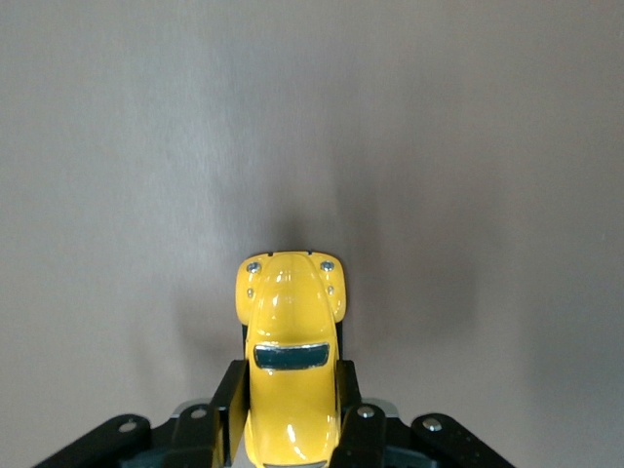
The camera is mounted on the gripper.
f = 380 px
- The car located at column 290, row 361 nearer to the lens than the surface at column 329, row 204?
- Yes
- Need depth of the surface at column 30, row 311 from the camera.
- 6.7 in
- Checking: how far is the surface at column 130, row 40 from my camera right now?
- 6.3 in
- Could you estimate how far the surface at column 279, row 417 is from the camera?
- 5.8 in
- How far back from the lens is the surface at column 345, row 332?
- 7.1 in
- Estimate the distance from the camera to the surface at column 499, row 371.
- 7.4 in
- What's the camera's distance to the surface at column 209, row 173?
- 6.6 in
